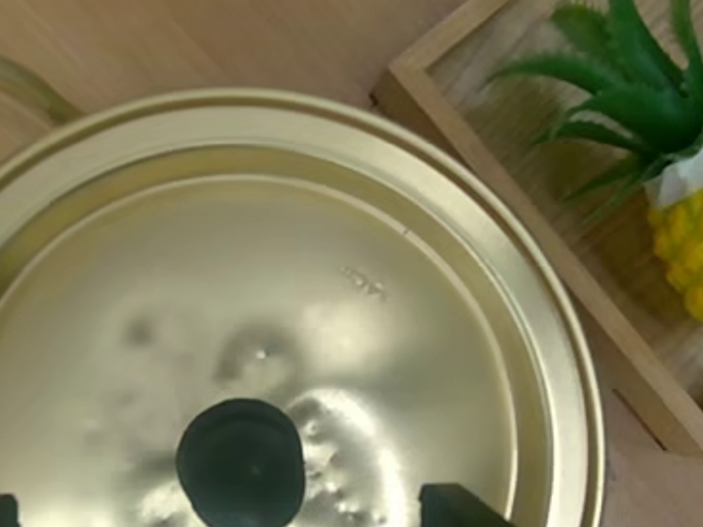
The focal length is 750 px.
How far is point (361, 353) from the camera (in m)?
0.176
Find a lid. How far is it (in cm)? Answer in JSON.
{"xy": [68, 380], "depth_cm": 17.2}
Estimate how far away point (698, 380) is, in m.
0.255
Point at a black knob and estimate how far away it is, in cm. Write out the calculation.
Location: (240, 466)
Edges: (177, 469), (303, 469)
Size in the image = 303 - 177 = 126 px
Physical size ≈ 2.5 cm
Distance = focal length · physical size / size in the image = 750 · 2.5 / 126 = 14.9 cm
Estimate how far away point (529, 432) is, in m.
0.183
